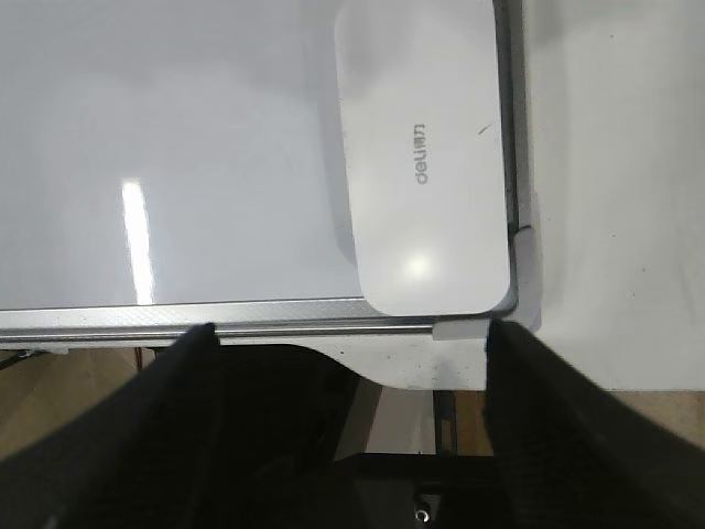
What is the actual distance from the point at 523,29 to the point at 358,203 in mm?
103

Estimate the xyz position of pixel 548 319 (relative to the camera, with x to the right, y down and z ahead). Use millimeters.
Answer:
(90, 35, 254)

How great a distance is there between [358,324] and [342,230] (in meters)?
0.04

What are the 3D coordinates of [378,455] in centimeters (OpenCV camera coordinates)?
(1.3, 11.9, 30.5)

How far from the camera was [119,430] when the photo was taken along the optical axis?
7.8cm

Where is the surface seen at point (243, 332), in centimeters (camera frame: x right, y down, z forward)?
(-5.5, 4.4, 26.9)

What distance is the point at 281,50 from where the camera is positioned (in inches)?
9.67

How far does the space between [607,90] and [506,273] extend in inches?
3.63

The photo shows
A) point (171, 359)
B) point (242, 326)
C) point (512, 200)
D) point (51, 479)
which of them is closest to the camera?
point (51, 479)

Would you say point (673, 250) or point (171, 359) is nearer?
point (171, 359)

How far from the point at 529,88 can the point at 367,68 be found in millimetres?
76

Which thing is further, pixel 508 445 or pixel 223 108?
pixel 223 108

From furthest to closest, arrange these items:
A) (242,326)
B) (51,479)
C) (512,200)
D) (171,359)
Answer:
(242,326) → (512,200) → (171,359) → (51,479)

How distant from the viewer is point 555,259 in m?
0.25

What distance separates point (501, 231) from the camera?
0.691 feet

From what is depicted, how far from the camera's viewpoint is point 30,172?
279 mm

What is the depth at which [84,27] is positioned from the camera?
26.2 centimetres

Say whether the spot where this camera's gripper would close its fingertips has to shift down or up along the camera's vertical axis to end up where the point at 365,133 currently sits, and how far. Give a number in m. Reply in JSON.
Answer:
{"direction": "up", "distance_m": 0.069}

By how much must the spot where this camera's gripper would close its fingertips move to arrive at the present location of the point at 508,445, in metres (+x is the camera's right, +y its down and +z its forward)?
(0.031, 0.014, -0.016)

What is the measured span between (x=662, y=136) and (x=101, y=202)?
0.862 ft

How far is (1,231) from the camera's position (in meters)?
0.29

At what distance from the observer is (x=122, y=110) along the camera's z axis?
10.42 inches

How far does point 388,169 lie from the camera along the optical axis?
213 mm

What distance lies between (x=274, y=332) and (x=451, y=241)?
0.10 metres

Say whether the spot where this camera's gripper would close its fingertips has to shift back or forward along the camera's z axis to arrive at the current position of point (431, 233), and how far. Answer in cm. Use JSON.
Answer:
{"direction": "forward", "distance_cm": 9.4}

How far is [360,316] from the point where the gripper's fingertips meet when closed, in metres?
0.14

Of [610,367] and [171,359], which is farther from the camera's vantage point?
[610,367]
